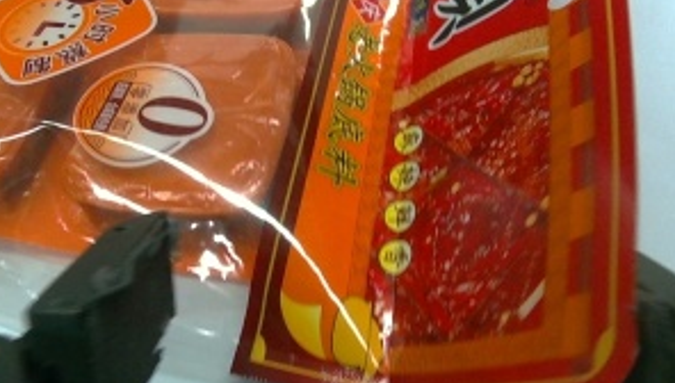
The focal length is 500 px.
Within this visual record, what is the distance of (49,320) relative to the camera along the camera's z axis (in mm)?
62

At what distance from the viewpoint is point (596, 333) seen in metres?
0.069

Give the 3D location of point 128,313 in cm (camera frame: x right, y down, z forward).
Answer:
(-3.2, 1.9, 7.3)

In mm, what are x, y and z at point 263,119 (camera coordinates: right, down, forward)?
(-21, -20, 136)

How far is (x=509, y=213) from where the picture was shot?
10.5cm

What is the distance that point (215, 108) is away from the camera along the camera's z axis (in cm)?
13.6

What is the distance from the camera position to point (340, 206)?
12.7cm

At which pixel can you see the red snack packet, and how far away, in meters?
[482,224], 0.109 meters

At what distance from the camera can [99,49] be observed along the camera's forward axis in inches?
5.80

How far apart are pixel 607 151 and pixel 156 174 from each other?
0.104 m

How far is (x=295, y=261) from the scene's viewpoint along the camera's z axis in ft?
0.392

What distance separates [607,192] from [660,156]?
0.271ft

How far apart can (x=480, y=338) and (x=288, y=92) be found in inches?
3.22

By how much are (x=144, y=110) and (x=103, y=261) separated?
7.1 centimetres

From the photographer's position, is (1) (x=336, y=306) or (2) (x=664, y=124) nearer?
(1) (x=336, y=306)

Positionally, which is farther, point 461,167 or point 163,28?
point 163,28

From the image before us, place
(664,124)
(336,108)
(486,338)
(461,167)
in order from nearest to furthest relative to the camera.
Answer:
(486,338) < (461,167) < (336,108) < (664,124)

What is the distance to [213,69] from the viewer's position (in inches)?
5.64
